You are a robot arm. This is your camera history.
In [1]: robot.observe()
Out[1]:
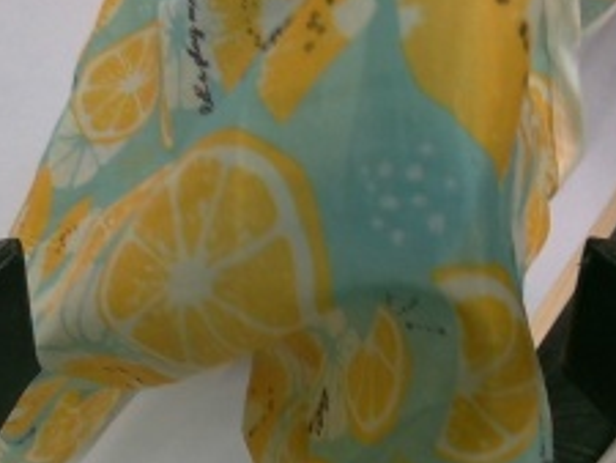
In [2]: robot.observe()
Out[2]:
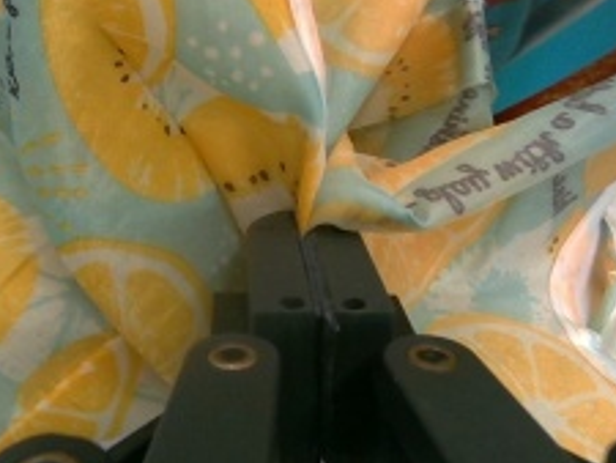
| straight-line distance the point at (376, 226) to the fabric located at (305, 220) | 11 millimeters. |
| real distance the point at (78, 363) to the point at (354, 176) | 53 millimeters. |
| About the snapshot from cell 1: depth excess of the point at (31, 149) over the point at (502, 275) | 216 millimeters. |
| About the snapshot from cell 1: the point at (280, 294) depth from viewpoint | 75 millimeters. |
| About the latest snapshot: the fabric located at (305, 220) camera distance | 95 millimeters. |
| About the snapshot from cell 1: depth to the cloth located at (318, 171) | 83 millimeters. |
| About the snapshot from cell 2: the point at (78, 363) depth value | 91 millimeters. |
